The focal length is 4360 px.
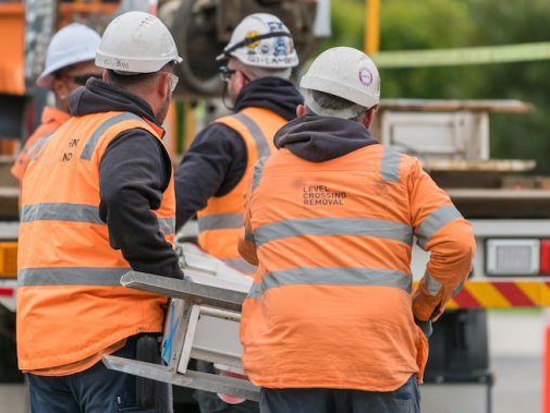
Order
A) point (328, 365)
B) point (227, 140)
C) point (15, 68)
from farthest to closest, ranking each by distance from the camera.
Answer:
point (15, 68)
point (227, 140)
point (328, 365)

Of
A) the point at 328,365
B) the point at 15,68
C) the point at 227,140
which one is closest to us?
the point at 328,365

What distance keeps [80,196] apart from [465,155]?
6744mm

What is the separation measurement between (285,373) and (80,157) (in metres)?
1.00

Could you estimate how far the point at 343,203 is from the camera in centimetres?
1163

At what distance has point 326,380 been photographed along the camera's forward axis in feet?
37.6

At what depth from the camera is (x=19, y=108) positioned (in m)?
22.3

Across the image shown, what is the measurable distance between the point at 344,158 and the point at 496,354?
88.1 feet

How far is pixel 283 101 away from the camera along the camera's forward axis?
14367 millimetres

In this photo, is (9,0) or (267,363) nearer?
(267,363)

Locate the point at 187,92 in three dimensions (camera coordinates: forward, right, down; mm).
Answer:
(19840, -396, -520)

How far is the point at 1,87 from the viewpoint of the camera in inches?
937

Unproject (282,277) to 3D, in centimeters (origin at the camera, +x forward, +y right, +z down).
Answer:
(1166, 2, 19)

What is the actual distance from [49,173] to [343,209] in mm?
1059

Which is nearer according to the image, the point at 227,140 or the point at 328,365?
the point at 328,365

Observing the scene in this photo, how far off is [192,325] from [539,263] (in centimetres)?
433

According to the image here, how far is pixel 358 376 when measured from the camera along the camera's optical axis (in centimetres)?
1143

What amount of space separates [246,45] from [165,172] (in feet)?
7.81

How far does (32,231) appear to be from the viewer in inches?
484

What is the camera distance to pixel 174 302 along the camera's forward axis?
1215 cm

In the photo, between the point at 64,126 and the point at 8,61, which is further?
the point at 8,61

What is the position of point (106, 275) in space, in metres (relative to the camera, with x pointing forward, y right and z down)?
(12.01, -0.46, 0.19)

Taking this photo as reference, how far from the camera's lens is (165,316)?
12.3m
